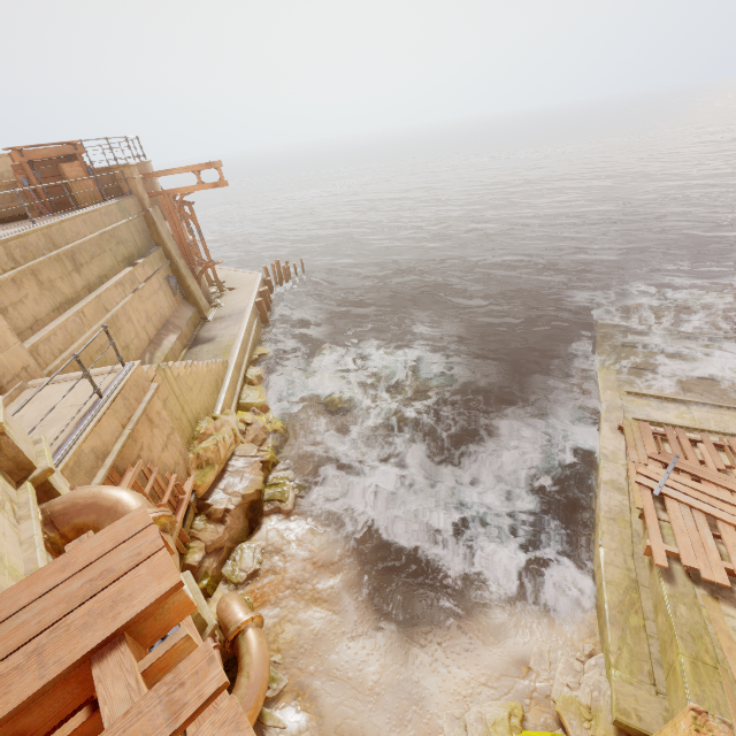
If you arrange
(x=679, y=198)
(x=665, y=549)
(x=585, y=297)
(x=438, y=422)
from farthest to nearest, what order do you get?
1. (x=679, y=198)
2. (x=585, y=297)
3. (x=438, y=422)
4. (x=665, y=549)

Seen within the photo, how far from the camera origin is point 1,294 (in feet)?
27.2

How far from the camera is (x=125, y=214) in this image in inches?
564

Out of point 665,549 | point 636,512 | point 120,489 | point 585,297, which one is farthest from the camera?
point 585,297

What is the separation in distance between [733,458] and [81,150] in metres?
22.8

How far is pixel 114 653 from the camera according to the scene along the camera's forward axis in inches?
56.7

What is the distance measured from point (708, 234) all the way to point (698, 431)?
24695mm

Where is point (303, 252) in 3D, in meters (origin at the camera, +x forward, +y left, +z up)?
(36.56, 6.46, 11.48)

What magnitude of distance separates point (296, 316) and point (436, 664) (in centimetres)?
1964

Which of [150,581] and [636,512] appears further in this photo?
[636,512]

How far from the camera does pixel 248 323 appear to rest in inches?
708

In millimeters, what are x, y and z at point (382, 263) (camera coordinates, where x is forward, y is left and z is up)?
(30234, -1181, 8551)

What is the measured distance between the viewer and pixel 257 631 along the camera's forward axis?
6402 mm

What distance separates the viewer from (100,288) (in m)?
11.7

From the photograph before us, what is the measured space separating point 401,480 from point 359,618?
4.04m

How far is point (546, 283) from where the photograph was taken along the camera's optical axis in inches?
896

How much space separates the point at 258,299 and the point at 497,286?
1463cm

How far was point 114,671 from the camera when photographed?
139cm

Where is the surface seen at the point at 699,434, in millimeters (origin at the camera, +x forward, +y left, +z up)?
(10258, -9248, -1843)

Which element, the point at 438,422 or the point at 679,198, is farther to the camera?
the point at 679,198

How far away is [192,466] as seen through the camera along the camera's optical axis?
944 cm

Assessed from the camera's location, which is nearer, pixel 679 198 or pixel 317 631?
pixel 317 631

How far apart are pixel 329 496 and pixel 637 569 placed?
24.0 feet
